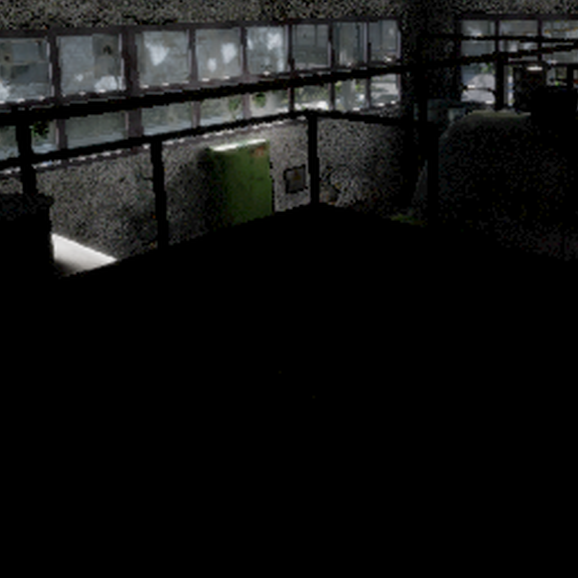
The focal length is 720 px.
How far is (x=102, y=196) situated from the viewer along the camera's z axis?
14372 mm

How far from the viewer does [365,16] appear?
17.5 metres

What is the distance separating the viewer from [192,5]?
14.3 m

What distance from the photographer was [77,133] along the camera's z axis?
33002 millimetres

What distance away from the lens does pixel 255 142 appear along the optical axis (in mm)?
15736

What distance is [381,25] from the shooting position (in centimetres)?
6105

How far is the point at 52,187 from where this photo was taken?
45.0 ft

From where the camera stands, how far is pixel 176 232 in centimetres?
1565
